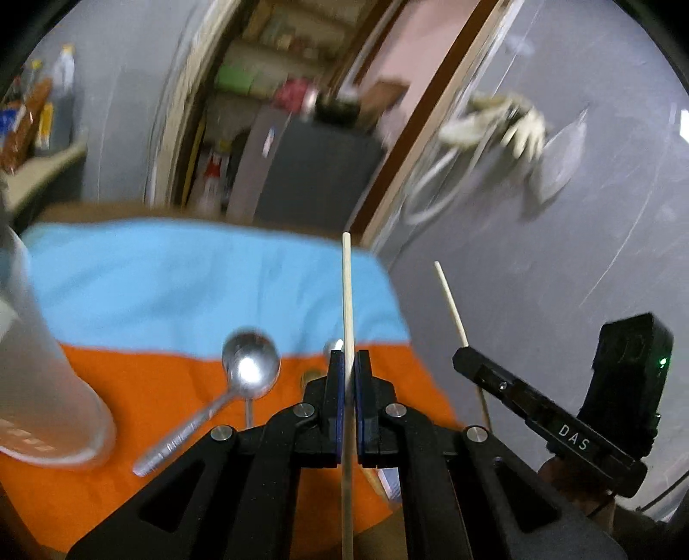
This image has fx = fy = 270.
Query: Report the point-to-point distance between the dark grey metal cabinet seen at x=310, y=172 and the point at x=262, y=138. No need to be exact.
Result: Approx. 294 mm
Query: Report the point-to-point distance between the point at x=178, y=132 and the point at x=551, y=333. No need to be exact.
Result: Approx. 1044 mm
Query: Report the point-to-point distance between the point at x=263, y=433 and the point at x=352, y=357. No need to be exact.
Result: Approx. 59 mm
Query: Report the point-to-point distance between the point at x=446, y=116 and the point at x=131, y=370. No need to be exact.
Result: Approx. 937 mm
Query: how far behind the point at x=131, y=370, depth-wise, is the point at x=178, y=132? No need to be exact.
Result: Approx. 308 mm
